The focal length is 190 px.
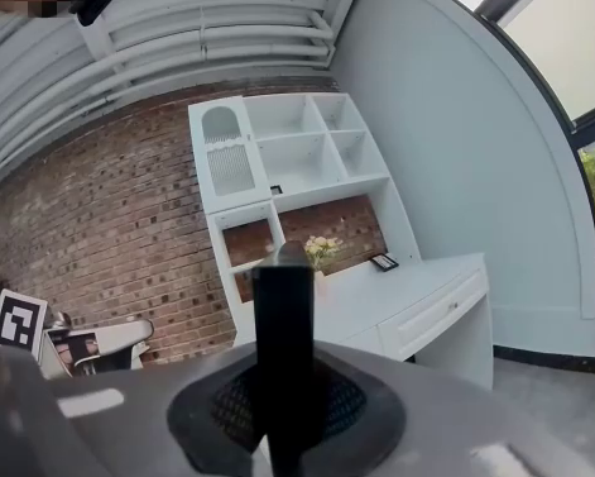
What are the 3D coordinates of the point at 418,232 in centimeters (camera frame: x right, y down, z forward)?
(83.0, -4.6, 118.7)

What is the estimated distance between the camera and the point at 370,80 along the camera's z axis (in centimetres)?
114.6

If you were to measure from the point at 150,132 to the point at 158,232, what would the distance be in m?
0.752

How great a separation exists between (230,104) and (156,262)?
957mm

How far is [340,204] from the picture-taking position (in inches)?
49.12

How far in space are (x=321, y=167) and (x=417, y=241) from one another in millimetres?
826

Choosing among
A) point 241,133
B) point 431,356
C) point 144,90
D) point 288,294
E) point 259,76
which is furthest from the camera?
point 259,76

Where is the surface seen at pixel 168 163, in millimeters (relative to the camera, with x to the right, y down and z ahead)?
(-817, -481, 1033)

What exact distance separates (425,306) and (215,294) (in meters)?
0.964

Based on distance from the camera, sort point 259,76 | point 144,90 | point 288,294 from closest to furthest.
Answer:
point 288,294 < point 144,90 < point 259,76

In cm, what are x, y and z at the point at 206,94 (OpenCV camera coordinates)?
(-69.6, -112.5, 119.4)

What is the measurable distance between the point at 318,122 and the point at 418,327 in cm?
106.4

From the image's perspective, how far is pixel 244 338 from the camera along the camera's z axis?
0.599 meters

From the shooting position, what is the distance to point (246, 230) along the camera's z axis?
1.071 m

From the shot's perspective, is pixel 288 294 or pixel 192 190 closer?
pixel 288 294

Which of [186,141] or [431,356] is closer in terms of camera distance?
[431,356]

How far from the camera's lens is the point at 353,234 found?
1.229 m

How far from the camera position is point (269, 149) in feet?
3.166

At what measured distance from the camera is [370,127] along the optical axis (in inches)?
51.92

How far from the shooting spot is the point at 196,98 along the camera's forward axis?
1.169m

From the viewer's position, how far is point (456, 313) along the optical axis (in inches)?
20.51

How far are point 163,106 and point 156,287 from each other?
51.56 inches
